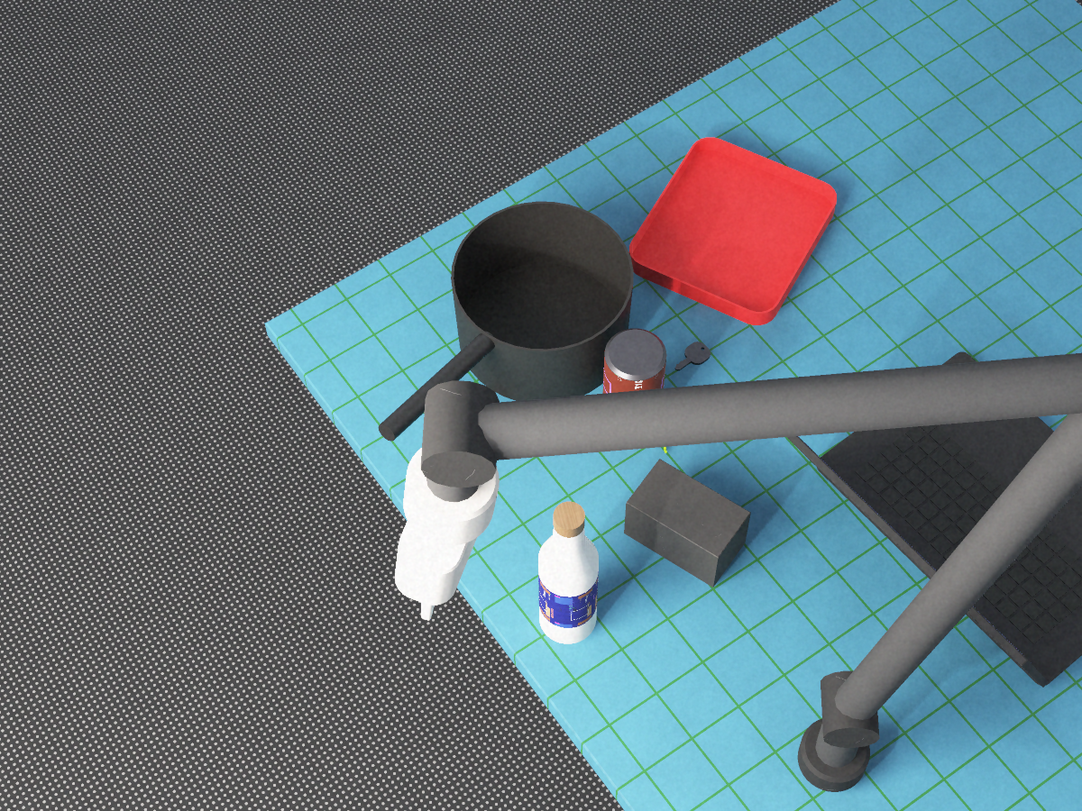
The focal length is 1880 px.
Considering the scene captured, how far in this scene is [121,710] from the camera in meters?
2.77

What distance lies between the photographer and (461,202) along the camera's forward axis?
3.24 meters

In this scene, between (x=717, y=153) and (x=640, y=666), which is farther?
(x=717, y=153)

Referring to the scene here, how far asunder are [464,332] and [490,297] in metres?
0.12

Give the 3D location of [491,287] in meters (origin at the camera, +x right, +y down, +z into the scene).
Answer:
(-0.057, -0.138, 2.186)

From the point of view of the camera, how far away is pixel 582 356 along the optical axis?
2.04 m

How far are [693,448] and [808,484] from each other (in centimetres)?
13.1

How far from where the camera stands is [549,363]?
6.664ft

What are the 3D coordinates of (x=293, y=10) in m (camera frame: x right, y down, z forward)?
(-0.456, -0.729, 3.472)

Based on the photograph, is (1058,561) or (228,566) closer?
(1058,561)

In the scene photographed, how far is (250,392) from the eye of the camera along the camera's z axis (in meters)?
3.05

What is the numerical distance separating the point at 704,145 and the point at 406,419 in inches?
22.91

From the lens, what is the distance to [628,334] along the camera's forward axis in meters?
2.01

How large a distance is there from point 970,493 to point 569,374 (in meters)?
0.45

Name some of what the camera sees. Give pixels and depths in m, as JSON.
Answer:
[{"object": "box", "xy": [686, 523], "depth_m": 1.950}, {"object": "laptop", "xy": [949, 501], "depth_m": 2.027}]

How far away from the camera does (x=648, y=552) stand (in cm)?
201.2

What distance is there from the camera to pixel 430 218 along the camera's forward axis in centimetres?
322.5
